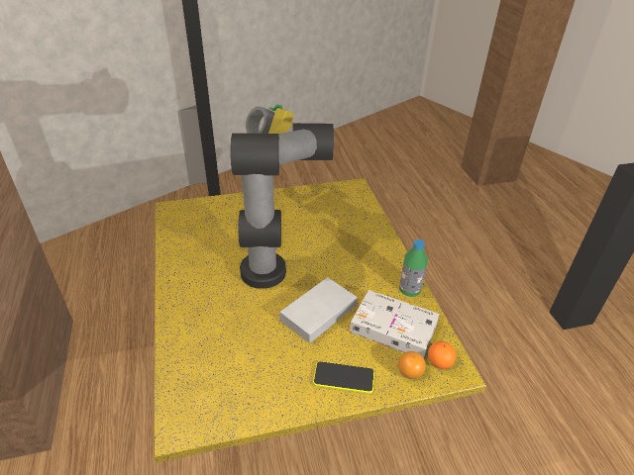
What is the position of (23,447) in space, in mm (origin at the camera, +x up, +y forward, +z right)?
(-824, 1948, -1149)

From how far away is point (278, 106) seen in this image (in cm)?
154.7

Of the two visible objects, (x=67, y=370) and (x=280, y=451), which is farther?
(x=67, y=370)

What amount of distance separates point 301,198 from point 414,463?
1.154 m

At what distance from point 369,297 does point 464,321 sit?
1359 mm

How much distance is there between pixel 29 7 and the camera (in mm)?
2360

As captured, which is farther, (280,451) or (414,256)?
(280,451)

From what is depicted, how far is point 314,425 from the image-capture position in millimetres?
1160

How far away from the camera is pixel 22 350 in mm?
1854

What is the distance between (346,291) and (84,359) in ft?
5.085

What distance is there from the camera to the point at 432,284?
2.792 meters

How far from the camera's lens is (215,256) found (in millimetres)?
1590

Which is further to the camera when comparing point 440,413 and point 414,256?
point 440,413

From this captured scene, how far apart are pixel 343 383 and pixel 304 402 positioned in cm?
10.6

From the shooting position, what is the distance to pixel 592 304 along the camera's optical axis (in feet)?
8.094

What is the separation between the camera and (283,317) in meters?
1.364

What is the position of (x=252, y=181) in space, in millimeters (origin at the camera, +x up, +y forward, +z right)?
(143, 1274, -166)
